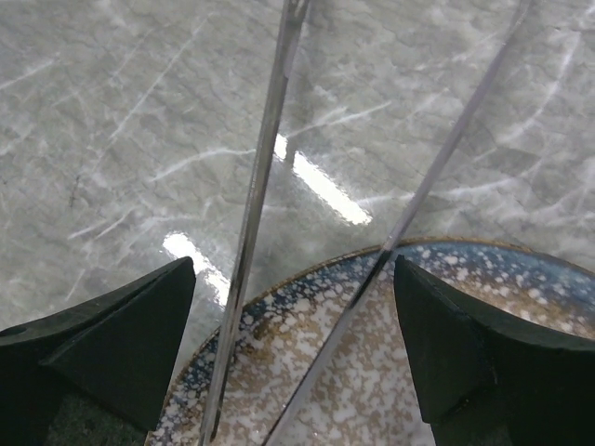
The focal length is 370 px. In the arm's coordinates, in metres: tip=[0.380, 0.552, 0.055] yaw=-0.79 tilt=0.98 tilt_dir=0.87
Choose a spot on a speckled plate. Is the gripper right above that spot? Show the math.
Speckled plate: pixel (363, 403)
Going straight down, the gripper lands at: (303, 264)
Gap right in the image ~ 0.029 m
Gap up in the image ~ -0.064 m
Image right, in the arm's axes = (cos(yaw), sin(yaw)) = (cos(-0.79), sin(-0.79)) = (0.704, -0.710)
Image up, in the arm's axes = (-sin(yaw), cos(yaw)) = (0.710, 0.704)
Move = gap right * image right + gap up * image up = 0.029 * (0.704, -0.710) + (-0.064) * (0.710, 0.704) = (-0.025, -0.066) m
New position = tip + move = (0.380, 0.552) + (-0.025, -0.066) = (0.355, 0.486) m
Length of the move = sqrt((-0.025)**2 + (-0.066)**2) = 0.071 m
Lined up (within 0.02 m)? 0.071 >= 0.02, so no
